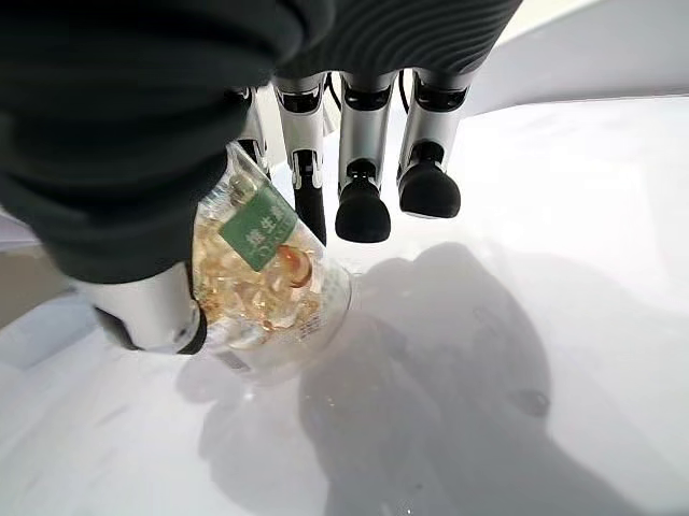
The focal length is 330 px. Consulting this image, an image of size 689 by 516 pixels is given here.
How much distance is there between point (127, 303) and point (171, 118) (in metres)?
0.03

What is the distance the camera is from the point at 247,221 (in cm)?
8.1

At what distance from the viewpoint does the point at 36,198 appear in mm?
39

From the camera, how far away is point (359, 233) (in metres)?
0.10

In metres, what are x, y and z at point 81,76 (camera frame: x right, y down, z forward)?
(-0.025, -0.018, 0.032)

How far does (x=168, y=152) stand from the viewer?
41 mm

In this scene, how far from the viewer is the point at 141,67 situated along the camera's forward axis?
3.4 cm

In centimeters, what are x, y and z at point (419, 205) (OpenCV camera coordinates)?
(2.3, -1.6, 9.8)

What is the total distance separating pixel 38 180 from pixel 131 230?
0.42 inches

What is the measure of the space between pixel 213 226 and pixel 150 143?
0.04 meters

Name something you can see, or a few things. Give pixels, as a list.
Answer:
- green label [258,228]
- clear capsule-filled medicine bottle [263,291]

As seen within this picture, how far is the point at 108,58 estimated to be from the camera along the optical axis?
0.03 meters

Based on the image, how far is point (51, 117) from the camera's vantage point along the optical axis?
0.04m

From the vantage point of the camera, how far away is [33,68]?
0.102ft
